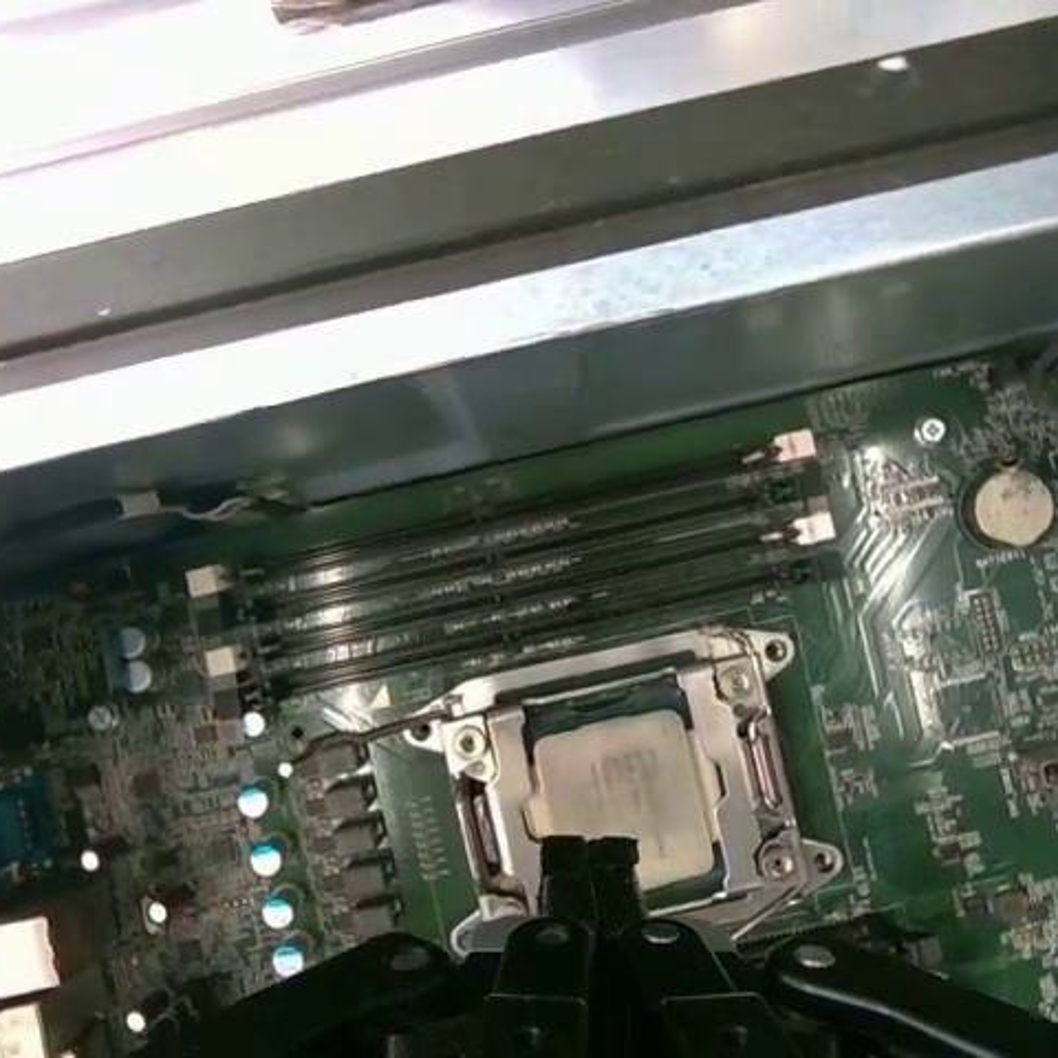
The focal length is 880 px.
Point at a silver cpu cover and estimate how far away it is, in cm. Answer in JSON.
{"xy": [646, 739], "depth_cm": 21.8}
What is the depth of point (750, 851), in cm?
21.8
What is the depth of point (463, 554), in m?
0.227
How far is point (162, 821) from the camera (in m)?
0.229
